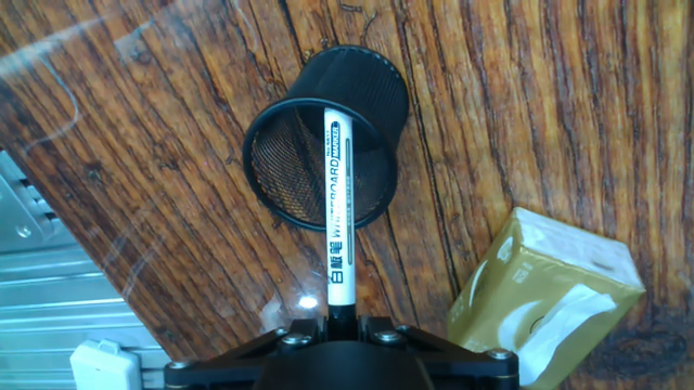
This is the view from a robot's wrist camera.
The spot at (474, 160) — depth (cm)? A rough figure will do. 36 cm.
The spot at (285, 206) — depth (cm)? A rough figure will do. 34 cm.
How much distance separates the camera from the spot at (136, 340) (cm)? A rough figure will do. 59 cm.
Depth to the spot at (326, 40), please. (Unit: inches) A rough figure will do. 13 in.
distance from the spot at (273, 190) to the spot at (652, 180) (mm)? 261 mm.
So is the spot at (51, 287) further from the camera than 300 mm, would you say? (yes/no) Yes.
